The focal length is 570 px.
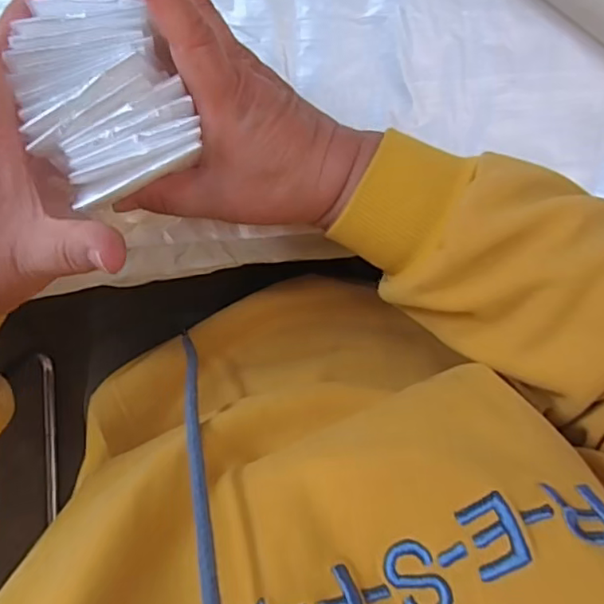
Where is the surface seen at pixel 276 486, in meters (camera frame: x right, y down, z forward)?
(-0.011, 0.071, 0.238)

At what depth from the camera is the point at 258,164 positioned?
0.273 meters

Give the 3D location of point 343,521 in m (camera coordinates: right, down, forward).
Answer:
(0.015, 0.078, 0.224)

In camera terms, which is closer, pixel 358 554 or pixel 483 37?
pixel 358 554

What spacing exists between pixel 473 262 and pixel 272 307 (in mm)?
182

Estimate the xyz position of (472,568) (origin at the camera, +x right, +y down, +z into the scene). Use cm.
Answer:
(5.4, 8.3, 20.1)

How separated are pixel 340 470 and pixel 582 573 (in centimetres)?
8.6

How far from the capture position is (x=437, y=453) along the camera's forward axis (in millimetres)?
229

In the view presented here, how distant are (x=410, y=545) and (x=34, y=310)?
2.760ft

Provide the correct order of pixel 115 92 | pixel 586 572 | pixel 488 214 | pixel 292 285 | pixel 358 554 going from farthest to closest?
pixel 292 285, pixel 488 214, pixel 115 92, pixel 358 554, pixel 586 572

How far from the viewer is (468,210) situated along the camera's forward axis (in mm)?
275

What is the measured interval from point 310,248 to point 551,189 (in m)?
0.145

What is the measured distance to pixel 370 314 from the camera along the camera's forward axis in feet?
1.324

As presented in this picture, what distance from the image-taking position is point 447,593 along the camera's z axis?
0.671ft

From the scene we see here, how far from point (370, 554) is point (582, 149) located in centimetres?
29.5

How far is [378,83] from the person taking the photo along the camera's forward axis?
1.164 feet

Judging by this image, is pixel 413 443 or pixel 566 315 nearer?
pixel 413 443

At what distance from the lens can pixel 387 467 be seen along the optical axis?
23.1cm

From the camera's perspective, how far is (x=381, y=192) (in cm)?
28.4

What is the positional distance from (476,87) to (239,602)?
1.042ft

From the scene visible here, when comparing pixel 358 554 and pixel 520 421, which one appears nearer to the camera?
pixel 358 554

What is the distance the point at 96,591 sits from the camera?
20.7cm

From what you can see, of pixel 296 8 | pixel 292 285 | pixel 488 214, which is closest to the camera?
pixel 488 214
